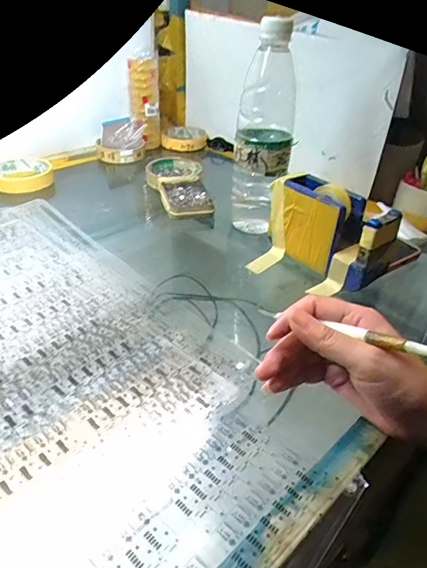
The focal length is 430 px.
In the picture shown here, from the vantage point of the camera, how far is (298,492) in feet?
0.872

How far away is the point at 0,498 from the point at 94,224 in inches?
25.79

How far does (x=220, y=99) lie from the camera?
0.779 m

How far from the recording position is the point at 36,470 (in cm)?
27.0

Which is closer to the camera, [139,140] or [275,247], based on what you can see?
[275,247]

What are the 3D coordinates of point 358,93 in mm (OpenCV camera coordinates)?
(194, -256, 581)

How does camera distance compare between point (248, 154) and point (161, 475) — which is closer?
point (161, 475)

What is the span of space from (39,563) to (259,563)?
0.116 metres

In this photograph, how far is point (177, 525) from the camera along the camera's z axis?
9.68 inches

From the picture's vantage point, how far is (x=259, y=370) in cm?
30.1

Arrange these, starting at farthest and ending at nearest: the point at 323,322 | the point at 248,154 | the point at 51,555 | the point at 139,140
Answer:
the point at 139,140
the point at 248,154
the point at 323,322
the point at 51,555

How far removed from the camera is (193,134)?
2.836 ft

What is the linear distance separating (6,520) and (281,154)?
41.6cm

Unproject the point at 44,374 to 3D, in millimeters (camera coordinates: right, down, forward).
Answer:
(-131, 70, 335)

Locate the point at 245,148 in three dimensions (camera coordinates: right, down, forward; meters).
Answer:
(0.036, -0.152, 0.486)

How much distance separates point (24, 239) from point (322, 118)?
0.450 metres

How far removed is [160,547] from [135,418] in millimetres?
89

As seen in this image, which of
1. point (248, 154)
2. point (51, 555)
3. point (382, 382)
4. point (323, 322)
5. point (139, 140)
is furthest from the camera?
point (139, 140)

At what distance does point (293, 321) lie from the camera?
28.8cm

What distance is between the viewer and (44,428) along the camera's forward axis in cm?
29.5

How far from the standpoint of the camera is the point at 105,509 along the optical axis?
252 mm

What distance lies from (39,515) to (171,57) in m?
0.795
